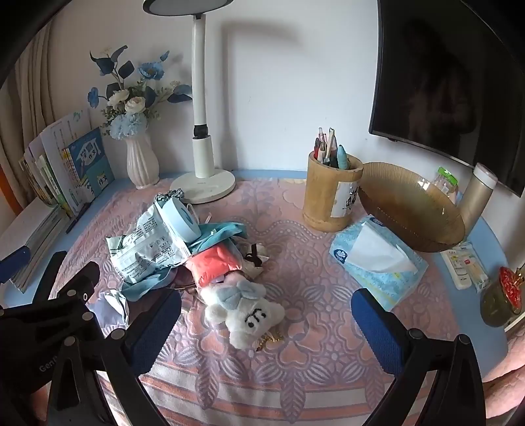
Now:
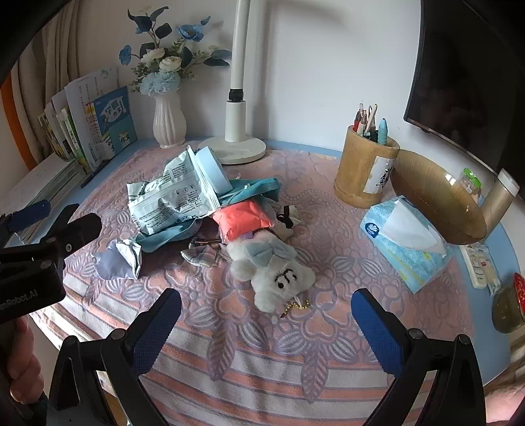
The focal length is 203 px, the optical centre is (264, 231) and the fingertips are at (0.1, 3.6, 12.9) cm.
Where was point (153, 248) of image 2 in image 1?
[137, 297]
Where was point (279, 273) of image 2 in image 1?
[248, 314]
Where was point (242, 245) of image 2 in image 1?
[213, 291]
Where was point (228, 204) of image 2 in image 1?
[198, 251]
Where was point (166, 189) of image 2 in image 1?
[140, 244]
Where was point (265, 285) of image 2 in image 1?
[237, 327]
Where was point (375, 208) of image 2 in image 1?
[341, 235]
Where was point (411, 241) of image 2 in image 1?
[379, 263]
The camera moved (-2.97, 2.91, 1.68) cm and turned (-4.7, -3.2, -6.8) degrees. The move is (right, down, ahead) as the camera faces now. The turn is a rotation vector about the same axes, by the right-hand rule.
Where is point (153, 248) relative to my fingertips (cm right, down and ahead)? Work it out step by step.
In image 1: (137, 297)
Lens distortion: too large to triangulate
Depth by eye ~ 22.4 cm
Right of the camera ~ -13.9 cm
Down from the camera ~ 2.1 cm
From the fingertips = (right, down, depth) - fingertips = (-13.9, 2.1, 22.4) - (0.1, 3.6, 12.9) = (-14.0, -1.5, 9.5) cm
If I closed now, would that point be between the fingertips? no
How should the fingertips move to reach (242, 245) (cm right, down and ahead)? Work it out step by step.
In image 1: (213, 291)
Lens distortion: too large to triangulate
Depth by eye ~ 21.3 cm
Right of the camera = (x - centre x) * depth / focal length = (242 - 264) * 21.3 / 203 = -2.3 cm
Down from the camera = (y - centre y) * depth / focal length = (245 - 231) * 21.3 / 203 = 1.5 cm
From the fingertips = (right, down, depth) - fingertips = (-2.3, 1.5, 21.3) - (0.1, 3.6, 12.9) = (-2.4, -2.1, 8.4) cm
If I closed now, would that point be between the fingertips? no
